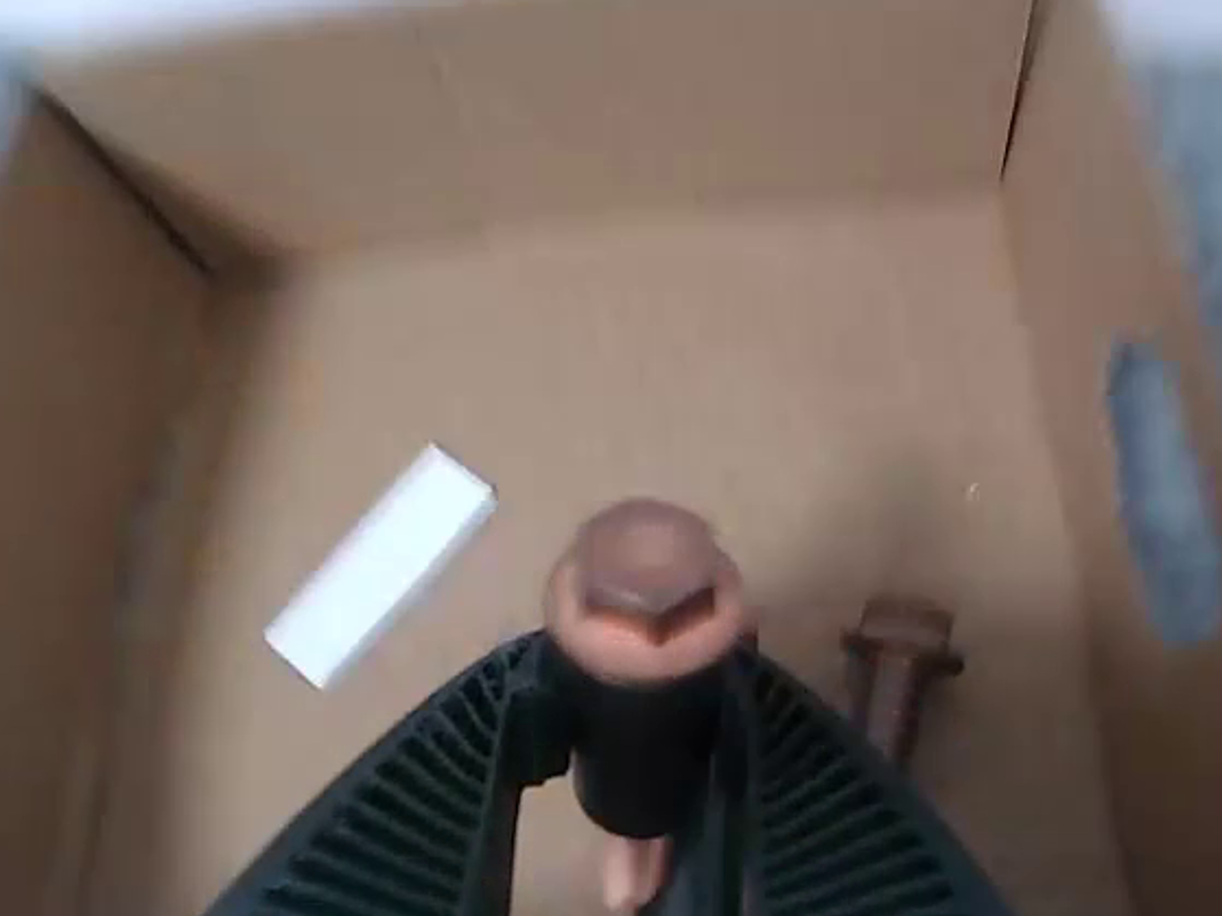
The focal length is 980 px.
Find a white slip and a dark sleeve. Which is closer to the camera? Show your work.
White slip: at (383, 569), depth ≈ 20.1 cm
Dark sleeve: at (632, 774), depth ≈ 12.0 cm
Depths: 12.0 < 20.1
Closer to the camera: dark sleeve
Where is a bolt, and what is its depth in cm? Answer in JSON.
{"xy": [641, 600], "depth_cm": 10.2}
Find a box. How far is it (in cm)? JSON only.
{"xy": [632, 108], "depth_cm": 20.1}
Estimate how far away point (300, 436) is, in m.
0.220
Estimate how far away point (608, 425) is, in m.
0.210
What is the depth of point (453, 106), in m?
0.201
